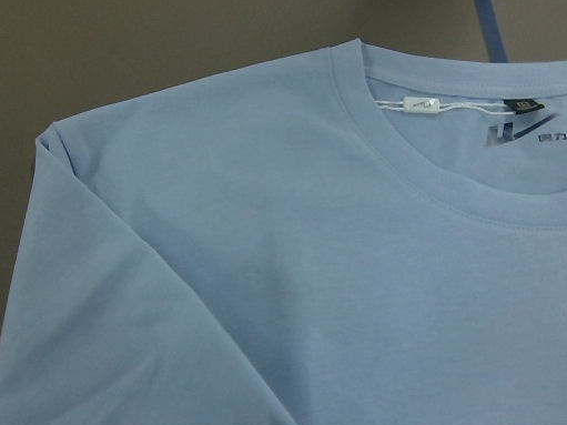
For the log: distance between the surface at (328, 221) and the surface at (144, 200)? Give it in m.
0.089m
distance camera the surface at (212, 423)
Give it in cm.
20.1cm
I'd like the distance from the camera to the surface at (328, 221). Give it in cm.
24.5cm
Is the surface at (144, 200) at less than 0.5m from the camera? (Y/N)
Y
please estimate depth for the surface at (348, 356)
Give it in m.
0.220m
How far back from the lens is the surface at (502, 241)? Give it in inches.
9.6in
